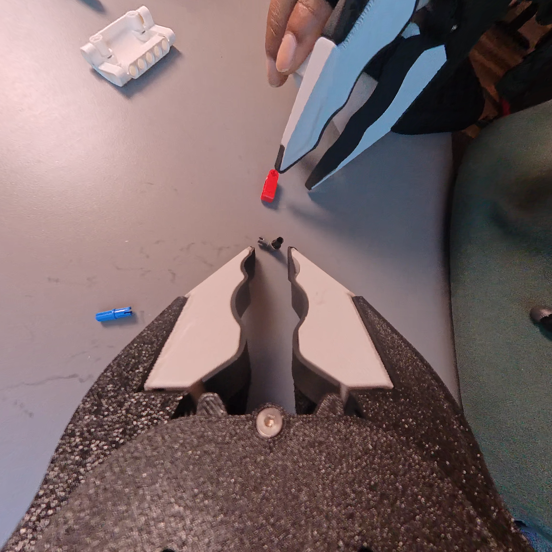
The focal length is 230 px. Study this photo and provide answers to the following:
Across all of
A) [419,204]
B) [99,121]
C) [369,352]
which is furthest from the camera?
[419,204]

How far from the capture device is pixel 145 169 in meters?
0.144

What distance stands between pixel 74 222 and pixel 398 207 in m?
0.242

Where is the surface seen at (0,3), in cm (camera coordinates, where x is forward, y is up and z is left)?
(13.2, 15.5, 15.7)

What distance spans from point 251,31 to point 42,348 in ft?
0.877

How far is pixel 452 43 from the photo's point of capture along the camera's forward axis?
0.127 meters

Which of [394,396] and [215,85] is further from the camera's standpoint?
[215,85]

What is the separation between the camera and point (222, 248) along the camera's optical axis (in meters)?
0.151

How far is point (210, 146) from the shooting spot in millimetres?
161

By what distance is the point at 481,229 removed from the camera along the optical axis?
0.191 meters

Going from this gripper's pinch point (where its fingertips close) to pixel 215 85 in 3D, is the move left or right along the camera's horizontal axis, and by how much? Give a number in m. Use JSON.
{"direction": "left", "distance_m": 0.045}

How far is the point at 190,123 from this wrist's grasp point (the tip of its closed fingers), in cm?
10.8

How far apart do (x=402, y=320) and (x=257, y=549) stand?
0.617 ft

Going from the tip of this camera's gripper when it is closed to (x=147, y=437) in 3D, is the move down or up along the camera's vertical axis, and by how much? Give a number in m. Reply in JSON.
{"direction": "down", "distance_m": 0.049}

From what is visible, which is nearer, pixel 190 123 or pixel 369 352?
pixel 369 352

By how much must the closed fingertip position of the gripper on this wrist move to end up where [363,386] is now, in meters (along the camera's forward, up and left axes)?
(-0.089, -0.045, -0.024)

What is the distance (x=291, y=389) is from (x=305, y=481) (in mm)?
111

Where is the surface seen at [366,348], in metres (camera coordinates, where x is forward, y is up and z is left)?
(0.074, -0.023, -0.029)

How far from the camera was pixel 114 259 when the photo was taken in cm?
12.9

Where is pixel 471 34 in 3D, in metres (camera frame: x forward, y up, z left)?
(0.127, 0.133, -0.107)

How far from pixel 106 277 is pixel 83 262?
0.044ft

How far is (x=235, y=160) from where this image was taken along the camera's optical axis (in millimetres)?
166

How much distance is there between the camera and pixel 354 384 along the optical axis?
0.210ft

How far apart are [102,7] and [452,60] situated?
223 millimetres

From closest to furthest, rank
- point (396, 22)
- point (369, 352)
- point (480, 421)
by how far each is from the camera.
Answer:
1. point (369, 352)
2. point (396, 22)
3. point (480, 421)

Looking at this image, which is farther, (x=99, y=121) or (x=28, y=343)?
(x=99, y=121)

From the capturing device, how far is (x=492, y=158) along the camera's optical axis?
20.5 cm
